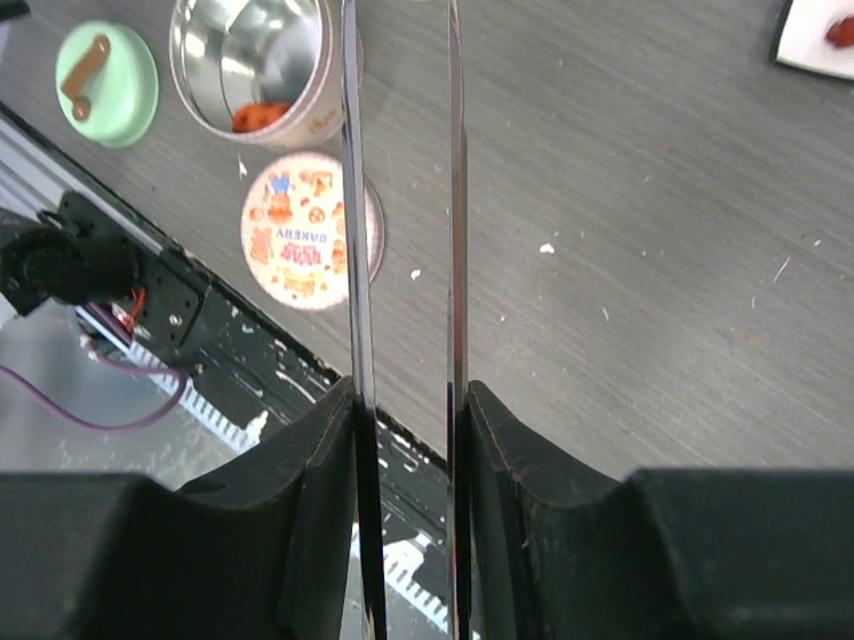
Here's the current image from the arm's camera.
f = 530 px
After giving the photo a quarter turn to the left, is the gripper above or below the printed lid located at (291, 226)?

above

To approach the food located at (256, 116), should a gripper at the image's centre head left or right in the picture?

left

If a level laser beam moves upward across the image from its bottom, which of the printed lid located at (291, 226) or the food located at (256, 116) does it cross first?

the printed lid

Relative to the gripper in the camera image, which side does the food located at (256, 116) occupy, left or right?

left

